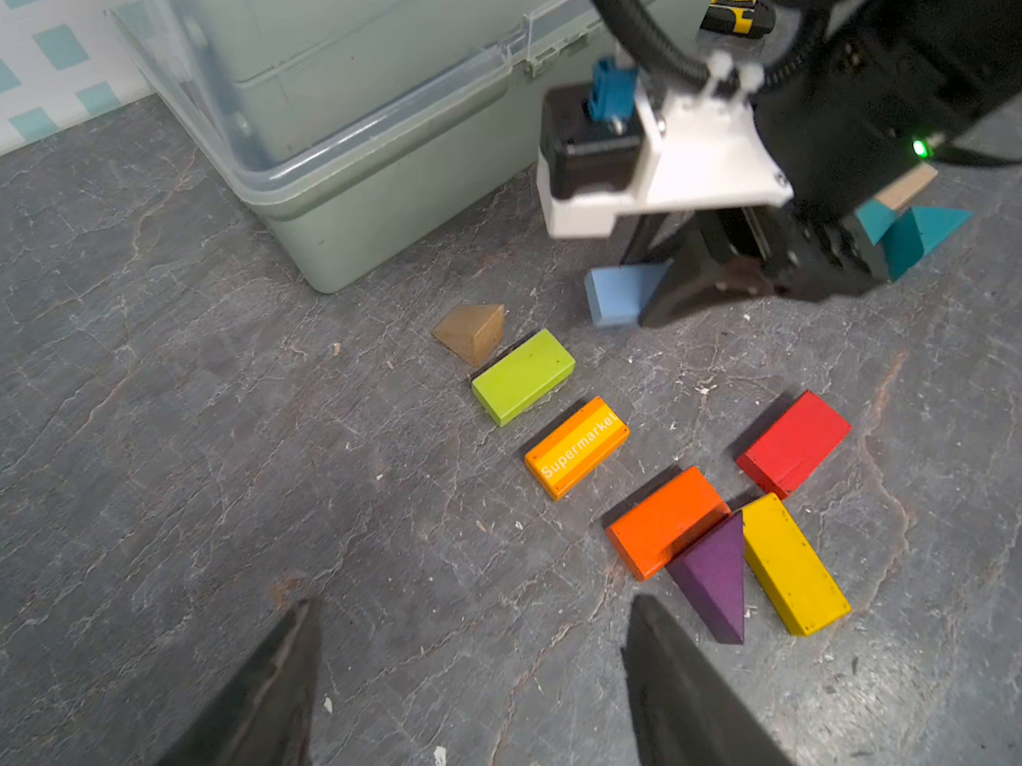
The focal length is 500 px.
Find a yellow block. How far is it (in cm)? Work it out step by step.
Pixel: (801, 588)
Opposite edges: (761, 583), (813, 549)
Span in pixels = √((813 - 761)² + (583 - 549)²) = 62 px
Actual span ≈ 3.2 cm
Distance = focal length · actual span / span in pixels = 500 · 3.2 / 62 = 25.8 cm
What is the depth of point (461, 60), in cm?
29.0
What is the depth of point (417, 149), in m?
0.29
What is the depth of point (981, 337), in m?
0.32
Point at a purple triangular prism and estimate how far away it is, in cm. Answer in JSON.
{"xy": [708, 570], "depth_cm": 24.2}
